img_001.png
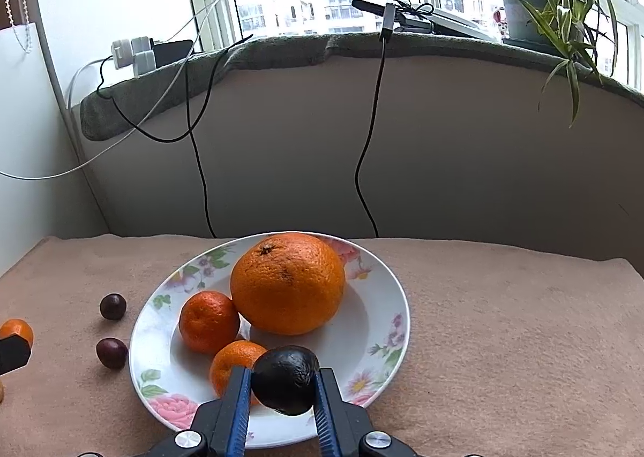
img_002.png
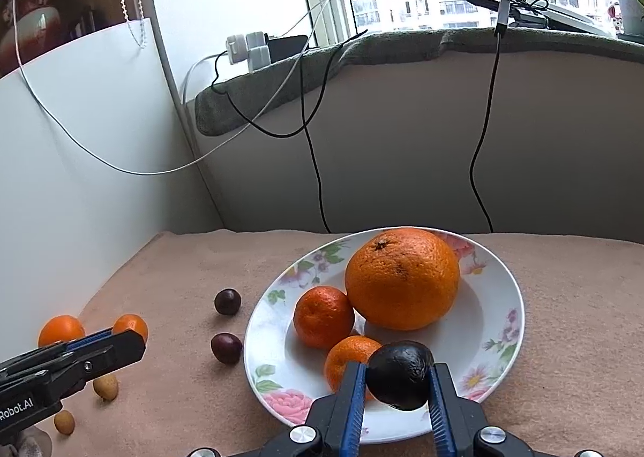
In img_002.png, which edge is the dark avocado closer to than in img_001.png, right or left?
Right
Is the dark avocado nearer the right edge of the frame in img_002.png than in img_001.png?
Yes
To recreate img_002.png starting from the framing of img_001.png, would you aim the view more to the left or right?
Left
